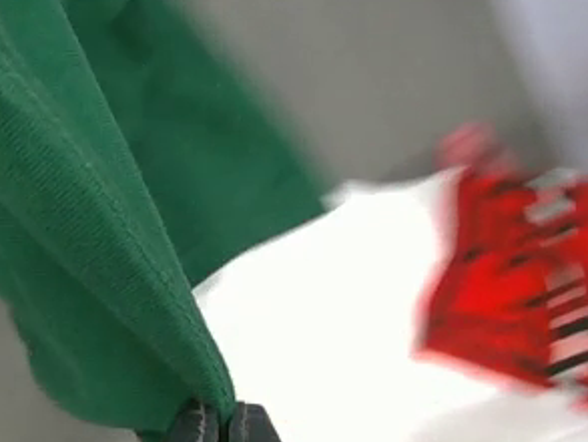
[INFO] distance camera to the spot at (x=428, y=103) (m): 0.629
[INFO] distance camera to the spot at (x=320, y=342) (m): 0.507
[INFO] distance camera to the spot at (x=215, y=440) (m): 0.115
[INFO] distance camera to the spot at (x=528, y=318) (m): 0.496
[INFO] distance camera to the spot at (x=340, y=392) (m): 0.505
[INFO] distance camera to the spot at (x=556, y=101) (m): 0.715
